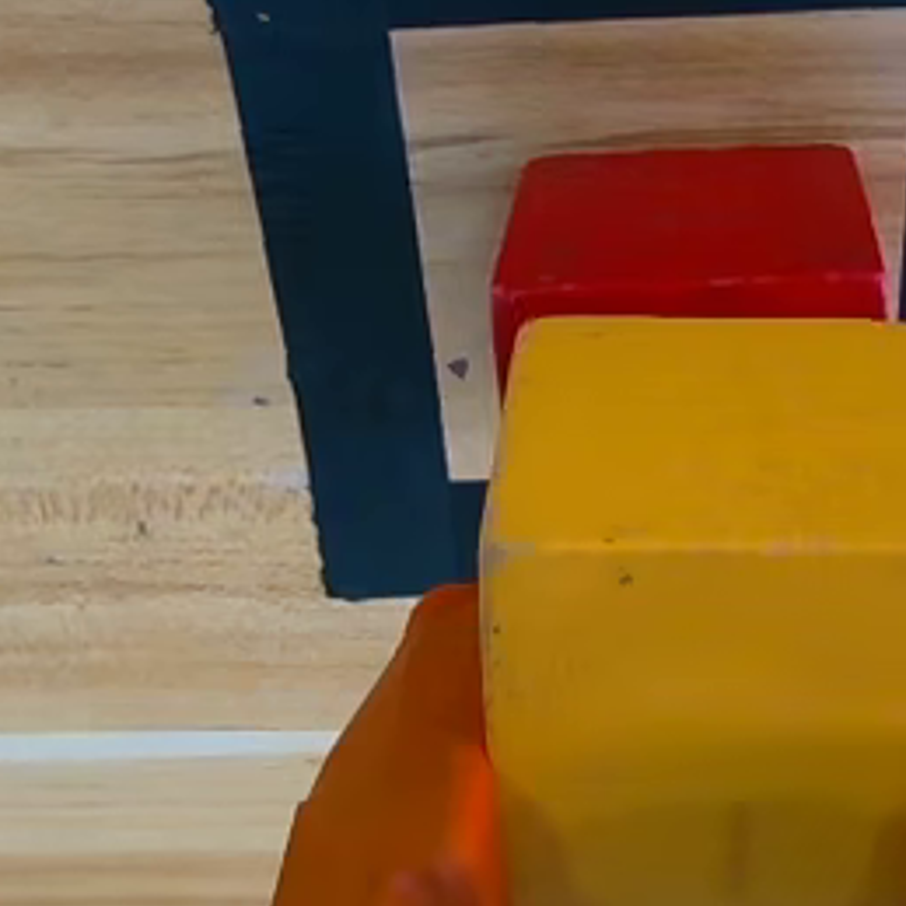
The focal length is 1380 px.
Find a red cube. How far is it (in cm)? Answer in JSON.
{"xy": [683, 239], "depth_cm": 14.3}
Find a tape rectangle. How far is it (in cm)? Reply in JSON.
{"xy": [337, 208], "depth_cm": 17.3}
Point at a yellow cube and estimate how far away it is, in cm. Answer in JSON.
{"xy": [736, 599], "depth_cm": 10.3}
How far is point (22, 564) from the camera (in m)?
0.20
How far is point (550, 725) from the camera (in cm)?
11.0
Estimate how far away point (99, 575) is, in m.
0.21
